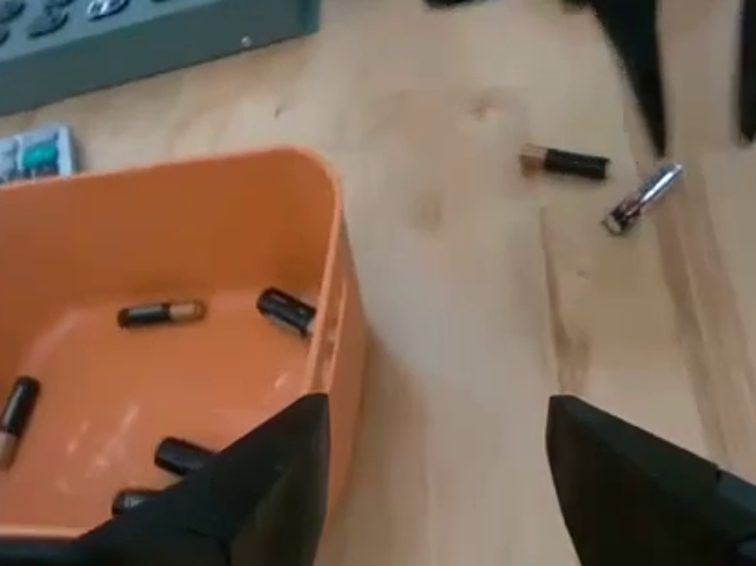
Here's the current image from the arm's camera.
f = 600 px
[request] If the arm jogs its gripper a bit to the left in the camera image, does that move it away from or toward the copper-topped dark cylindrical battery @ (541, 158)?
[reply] away from
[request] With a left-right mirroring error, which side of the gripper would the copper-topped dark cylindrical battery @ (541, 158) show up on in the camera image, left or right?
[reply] left
